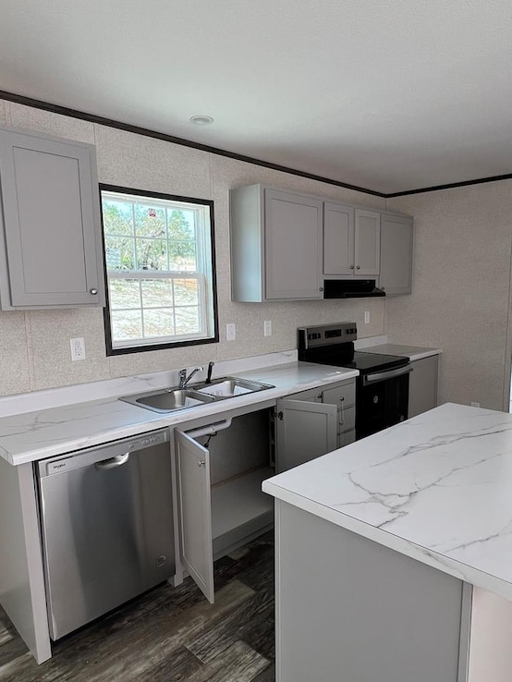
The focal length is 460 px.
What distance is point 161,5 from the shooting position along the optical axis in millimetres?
1522

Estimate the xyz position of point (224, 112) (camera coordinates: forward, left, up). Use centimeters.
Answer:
(245, 17, 121)

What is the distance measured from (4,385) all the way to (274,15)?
1939mm

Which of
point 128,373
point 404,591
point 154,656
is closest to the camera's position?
point 404,591

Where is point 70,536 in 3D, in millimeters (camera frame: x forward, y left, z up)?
(1878, 759, -802)

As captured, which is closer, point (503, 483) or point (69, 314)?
point (503, 483)

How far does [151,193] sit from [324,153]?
4.25ft

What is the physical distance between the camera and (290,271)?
326 centimetres

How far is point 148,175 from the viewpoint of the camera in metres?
2.72

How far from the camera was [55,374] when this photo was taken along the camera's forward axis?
2.39 meters

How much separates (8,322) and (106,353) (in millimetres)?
522

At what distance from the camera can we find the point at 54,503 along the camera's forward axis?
71.5 inches

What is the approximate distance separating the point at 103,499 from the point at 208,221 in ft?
6.15

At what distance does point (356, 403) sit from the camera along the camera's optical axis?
332 centimetres

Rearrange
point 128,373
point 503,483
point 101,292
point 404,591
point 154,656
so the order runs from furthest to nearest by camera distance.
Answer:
point 128,373 > point 101,292 > point 154,656 > point 503,483 > point 404,591

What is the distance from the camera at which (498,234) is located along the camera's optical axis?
13.0 ft

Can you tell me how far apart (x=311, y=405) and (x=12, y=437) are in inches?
59.0

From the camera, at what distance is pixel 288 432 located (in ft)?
8.86

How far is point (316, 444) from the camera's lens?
2622mm

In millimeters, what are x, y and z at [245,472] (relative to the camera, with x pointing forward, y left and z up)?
(3397, 79, -985)

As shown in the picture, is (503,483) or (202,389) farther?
(202,389)

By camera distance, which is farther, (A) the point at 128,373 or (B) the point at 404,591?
(A) the point at 128,373

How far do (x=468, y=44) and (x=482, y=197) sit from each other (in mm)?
2572
